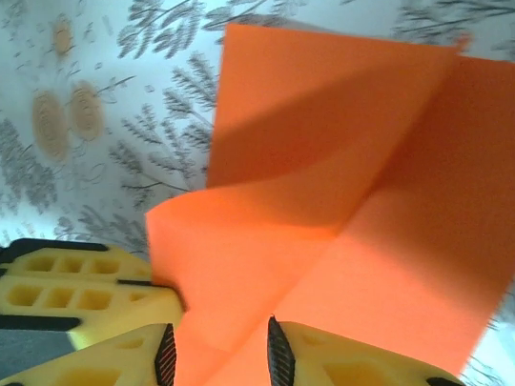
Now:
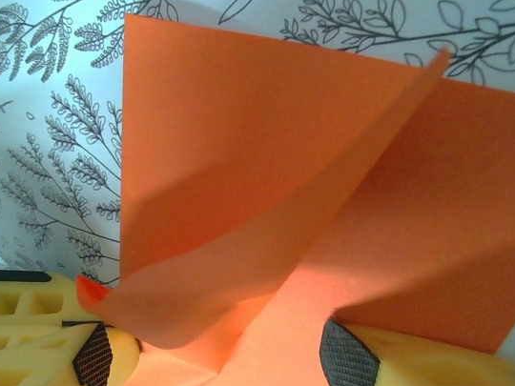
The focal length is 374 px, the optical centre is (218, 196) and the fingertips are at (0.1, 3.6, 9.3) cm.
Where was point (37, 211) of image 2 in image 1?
[142, 174]
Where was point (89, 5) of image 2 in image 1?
out of view
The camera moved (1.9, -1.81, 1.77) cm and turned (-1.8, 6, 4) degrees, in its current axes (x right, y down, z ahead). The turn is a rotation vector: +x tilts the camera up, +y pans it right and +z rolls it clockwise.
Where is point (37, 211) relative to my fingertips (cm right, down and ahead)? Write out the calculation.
In image 1: (142, 174)
Lens distortion: small
With the camera's turn undone = (142, 174) rotated by (1.8, -6, -4) degrees = (98, 168)
Disparity in x = 98 − 37 = 61 px
Pixels from centre = 98 − 218 = -120 px
Depth = (focal length × move right − pixels from centre × move ahead) / disparity = (374 × 1.9 − (-120) × 1.77) / 61 = (710.6 − (-212.4)) / 61 = 923 / 61 = 15.1 cm
Right of the camera = (x − centre x) × depth / focal length = (37 − 218) × 15.1 / 374 = -7.3 cm
Down from the camera = (y − centre y) × depth / focal length = (211 − 196) × 15.1 / 374 = 0.6 cm
From the fingertips = (right, down, depth) − fingertips = (-7.3, 0.6, 15.1) − (0.1, 3.6, 9.3) = (-7.4, -3.0, 5.8) cm
If I closed now, would that point be between the fingertips? no
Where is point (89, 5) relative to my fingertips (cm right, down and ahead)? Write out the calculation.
In image 1: out of view, so can't triangulate
Estimated depth ≈ 9.9 cm
Right of the camera = (x − centre x) × depth / focal length = (89 − 218) × 9.9 / 374 = -3.4 cm
Down from the camera = (y − centre y) × depth / focal length = (5 − 196) × 9.9 / 374 = -5.1 cm
From the fingertips = (right, down, depth) − fingertips = (-3.4, -5.1, 9.9) − (0.1, 3.6, 9.3) = (-3.5, -8.7, 0.6) cm
If I closed now, would that point be between the fingertips? no
